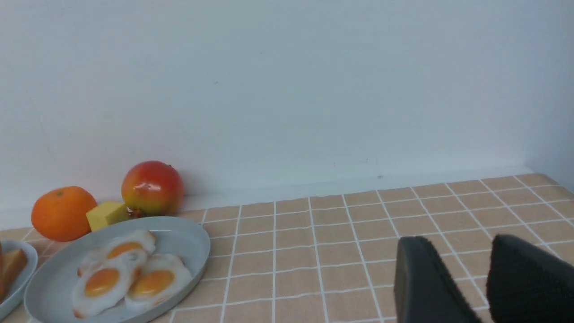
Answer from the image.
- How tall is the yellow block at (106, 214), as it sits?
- I'd say 1.4 in.
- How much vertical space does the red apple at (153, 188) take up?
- It's 2.9 in tall.
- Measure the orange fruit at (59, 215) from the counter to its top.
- Its top is 2.3 in up.
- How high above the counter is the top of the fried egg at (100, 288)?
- Its top is 0.8 in up.
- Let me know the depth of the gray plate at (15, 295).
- 16.3 in, roughly.
